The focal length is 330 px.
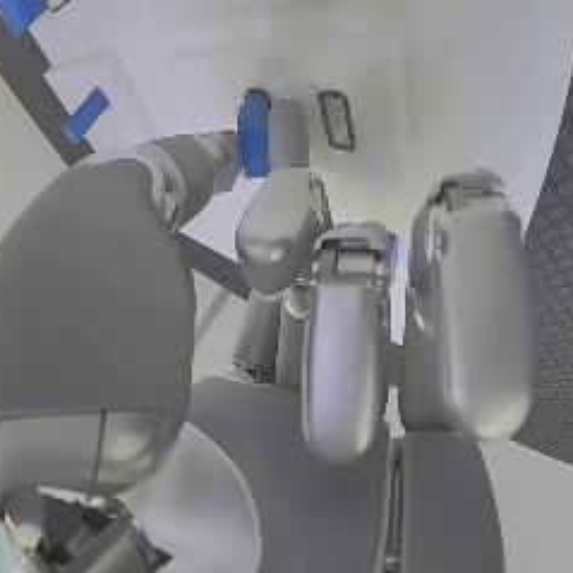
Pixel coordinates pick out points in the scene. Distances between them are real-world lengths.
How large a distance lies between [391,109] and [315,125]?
3.4 cm

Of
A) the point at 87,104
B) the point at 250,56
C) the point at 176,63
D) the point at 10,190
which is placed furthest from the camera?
the point at 10,190

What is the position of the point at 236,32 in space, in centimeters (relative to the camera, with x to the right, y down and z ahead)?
(-1.8, -8.0, 11.0)

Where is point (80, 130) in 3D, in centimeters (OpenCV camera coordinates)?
(-14.2, -8.3, 18.1)

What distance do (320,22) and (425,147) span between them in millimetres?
53

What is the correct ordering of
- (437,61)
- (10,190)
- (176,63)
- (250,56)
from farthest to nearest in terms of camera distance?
(10,190) > (176,63) > (250,56) > (437,61)

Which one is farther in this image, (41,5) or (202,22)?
(41,5)

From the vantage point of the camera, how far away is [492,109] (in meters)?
0.087

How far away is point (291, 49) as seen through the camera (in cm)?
10.3

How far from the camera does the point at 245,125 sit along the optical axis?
118mm

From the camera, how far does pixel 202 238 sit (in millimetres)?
358

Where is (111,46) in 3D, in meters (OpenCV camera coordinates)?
(-0.111, -0.122, 0.161)

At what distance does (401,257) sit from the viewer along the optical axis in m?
0.174

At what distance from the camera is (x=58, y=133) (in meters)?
0.399

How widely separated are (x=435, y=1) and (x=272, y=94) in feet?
0.235

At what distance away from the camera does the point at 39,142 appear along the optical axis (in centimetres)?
111.8

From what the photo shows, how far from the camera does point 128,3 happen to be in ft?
0.407

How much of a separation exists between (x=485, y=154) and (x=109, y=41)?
21.1 cm

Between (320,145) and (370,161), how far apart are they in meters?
0.022

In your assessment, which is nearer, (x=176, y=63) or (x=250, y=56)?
(x=250, y=56)

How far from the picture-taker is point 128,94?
18.4cm

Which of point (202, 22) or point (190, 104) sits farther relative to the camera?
point (190, 104)
